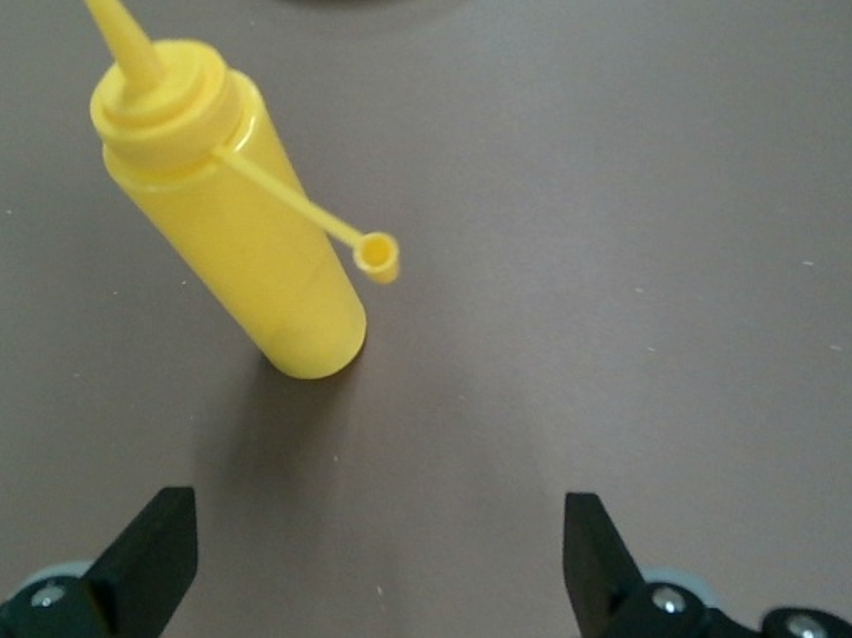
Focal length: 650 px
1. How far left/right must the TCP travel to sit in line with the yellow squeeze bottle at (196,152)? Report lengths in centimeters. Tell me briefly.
Around 4.9 cm left.
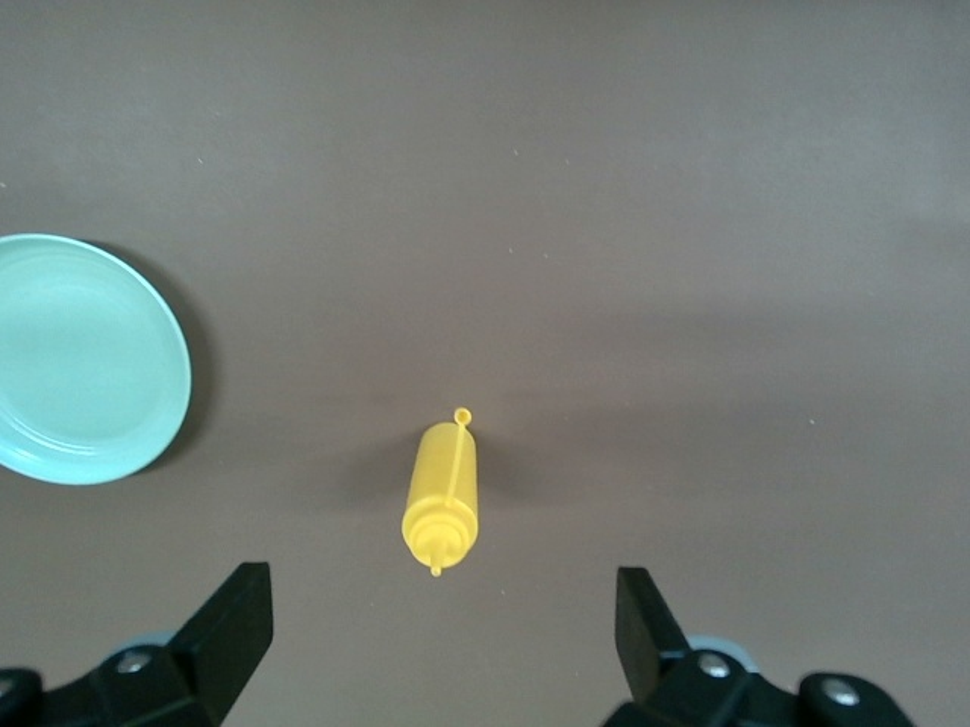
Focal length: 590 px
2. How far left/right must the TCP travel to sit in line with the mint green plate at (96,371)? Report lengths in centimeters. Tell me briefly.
Around 30.3 cm left.
